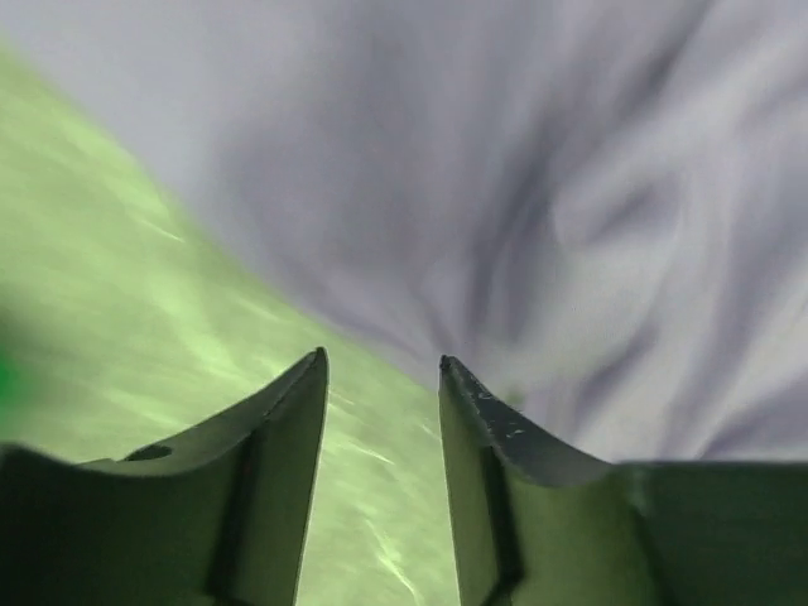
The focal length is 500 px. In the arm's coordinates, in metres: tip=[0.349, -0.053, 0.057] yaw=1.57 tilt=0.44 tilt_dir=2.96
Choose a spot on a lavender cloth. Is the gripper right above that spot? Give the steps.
Lavender cloth: at (551, 192)
Where the gripper would land: (378, 304)
Offset right in the picture ≈ 0.061 m
Offset up in the picture ≈ 0.042 m
Picture right, in the arm's axes = (cos(yaw), sin(yaw)) = (cos(1.57), sin(1.57)) = (0.001, 1.000)
Picture up, in the arm's axes = (-sin(yaw), cos(yaw)) = (-1.000, 0.001)
Move = offset right × picture right + offset up × picture up = 0.061 × (0.001, 1.000) + 0.042 × (-1.000, 0.001) = (-0.042, 0.061) m
New position = tip + move = (0.349, -0.053) + (-0.042, 0.061) = (0.307, 0.008) m
Distance to move = √((-0.042)² + 0.061²) = 0.074 m
Lined up (within 0.02 m)? 0.074 ≥ 0.02, so no
